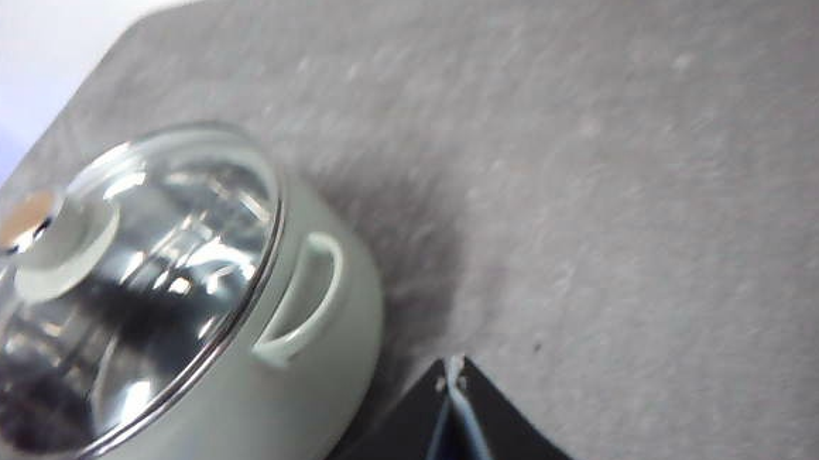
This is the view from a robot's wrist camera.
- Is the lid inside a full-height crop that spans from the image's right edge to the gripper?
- No
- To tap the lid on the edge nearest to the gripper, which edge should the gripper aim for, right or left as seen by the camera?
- Right
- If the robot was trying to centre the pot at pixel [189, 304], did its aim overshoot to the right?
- Yes
